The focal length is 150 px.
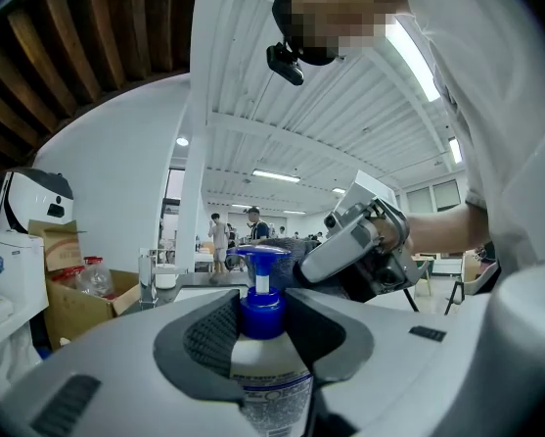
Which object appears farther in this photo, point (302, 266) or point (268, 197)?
point (268, 197)

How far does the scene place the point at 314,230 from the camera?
529.2 centimetres

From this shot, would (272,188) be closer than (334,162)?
No

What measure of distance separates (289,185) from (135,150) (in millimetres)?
3922

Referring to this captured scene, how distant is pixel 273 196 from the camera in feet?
15.820

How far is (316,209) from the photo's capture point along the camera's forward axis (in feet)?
16.489

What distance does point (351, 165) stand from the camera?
9.618ft

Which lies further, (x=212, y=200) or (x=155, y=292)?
(x=212, y=200)

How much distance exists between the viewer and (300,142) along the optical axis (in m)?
2.388

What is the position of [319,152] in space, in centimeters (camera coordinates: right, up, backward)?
(88.3, 122.3, -256.2)

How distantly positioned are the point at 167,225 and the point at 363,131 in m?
7.223

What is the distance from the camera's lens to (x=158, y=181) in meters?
0.972

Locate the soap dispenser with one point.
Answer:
(266, 385)

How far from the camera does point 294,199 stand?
5.010m

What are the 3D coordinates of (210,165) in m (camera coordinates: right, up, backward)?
(-1.534, 1.348, -3.385)

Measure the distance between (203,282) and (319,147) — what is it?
110.42 inches

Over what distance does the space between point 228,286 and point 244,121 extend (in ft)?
7.449

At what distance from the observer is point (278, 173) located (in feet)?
10.747
